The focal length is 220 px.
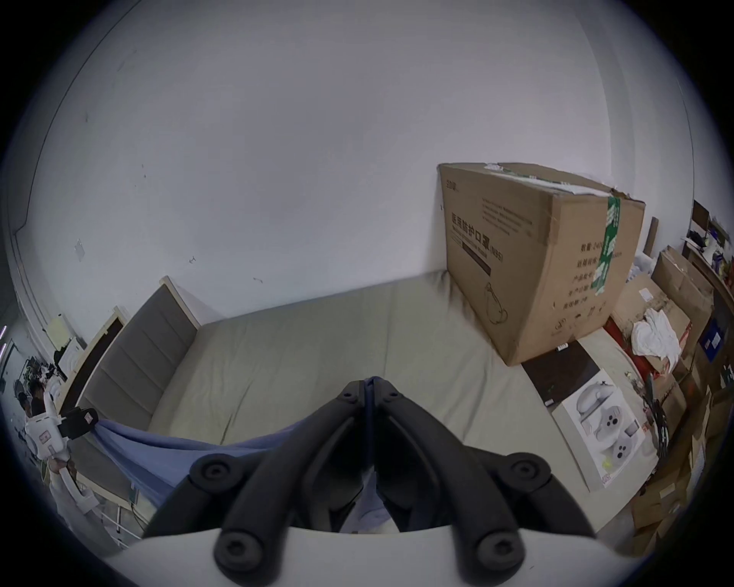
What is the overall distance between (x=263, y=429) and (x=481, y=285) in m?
0.839

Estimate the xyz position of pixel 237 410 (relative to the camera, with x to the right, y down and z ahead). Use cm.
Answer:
(-44.5, 40.1, 59.4)

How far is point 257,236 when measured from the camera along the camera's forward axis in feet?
2.860

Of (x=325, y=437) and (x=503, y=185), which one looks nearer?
(x=325, y=437)

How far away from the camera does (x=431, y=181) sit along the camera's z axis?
2.614 ft

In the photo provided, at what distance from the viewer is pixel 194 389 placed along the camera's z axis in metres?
0.683

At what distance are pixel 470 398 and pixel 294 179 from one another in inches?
37.89

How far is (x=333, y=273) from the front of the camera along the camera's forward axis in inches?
39.72

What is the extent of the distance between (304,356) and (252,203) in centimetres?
66.3

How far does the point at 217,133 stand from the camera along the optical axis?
58.5 centimetres

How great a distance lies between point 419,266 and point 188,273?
1.236m

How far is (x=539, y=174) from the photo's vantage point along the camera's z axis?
557mm

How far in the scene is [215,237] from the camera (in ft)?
2.779

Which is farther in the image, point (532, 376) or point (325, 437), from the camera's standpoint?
point (532, 376)

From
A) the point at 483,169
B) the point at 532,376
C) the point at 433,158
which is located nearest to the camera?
the point at 532,376

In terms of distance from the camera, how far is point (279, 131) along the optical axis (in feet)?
2.084

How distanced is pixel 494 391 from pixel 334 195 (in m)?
0.880

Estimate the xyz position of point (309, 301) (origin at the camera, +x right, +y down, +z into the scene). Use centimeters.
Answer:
(-27.8, 3.8, 103.7)

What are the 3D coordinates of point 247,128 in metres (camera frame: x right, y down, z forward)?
(-0.466, -0.646, 0.604)

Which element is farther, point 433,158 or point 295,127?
point 433,158

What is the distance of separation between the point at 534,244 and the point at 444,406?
453mm

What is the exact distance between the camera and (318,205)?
2.717 ft

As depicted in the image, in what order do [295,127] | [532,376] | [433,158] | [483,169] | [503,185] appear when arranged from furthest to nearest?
[433,158] > [295,127] > [483,169] > [532,376] > [503,185]
